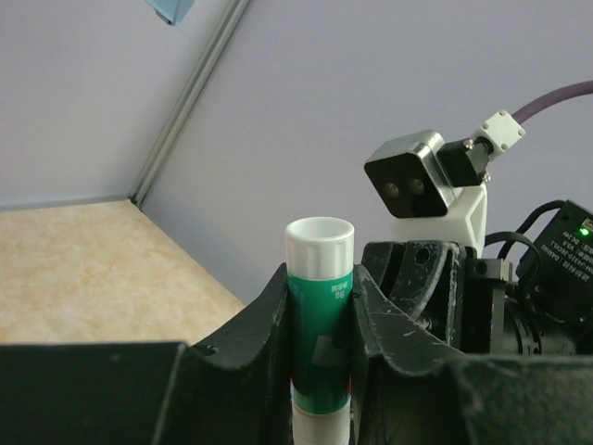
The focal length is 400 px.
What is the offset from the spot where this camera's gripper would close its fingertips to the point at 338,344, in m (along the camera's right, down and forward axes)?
(0.002, 0.016, -0.033)

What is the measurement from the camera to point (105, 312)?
0.61 meters

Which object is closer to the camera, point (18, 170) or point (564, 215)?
point (564, 215)

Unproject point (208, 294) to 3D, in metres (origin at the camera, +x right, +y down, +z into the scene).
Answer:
(-0.168, 0.137, 0.779)

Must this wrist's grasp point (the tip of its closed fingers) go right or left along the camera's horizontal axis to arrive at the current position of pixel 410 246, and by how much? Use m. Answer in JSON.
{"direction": "right", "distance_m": 0.044}

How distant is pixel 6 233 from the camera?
2.072 ft

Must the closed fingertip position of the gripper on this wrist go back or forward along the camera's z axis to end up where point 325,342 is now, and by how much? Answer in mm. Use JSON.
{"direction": "back", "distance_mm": 34}

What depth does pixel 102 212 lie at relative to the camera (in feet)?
2.65

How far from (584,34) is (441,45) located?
216 millimetres

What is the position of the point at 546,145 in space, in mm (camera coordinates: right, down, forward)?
(412, -128, 630)

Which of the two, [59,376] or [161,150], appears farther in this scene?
[161,150]

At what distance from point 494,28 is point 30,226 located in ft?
2.71

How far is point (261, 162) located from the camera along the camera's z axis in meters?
0.83

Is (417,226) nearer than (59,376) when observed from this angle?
No

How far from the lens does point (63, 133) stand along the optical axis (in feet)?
2.29

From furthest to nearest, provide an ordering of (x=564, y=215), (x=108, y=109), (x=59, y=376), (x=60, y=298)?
(x=108, y=109) → (x=60, y=298) → (x=564, y=215) → (x=59, y=376)

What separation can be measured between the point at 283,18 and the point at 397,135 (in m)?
0.32

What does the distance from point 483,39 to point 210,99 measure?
0.54m

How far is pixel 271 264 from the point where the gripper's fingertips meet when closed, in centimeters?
71.1

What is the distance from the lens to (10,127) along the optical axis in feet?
2.03

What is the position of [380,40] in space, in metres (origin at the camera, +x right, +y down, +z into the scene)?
(0.153, -0.330, 0.714)

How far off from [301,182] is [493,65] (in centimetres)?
40.1

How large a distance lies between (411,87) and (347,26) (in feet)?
0.55

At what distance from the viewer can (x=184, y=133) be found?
2.952 ft

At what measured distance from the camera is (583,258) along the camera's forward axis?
0.657 feet

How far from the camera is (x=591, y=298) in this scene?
0.656 ft

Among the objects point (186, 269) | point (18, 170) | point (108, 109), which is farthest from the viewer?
point (186, 269)
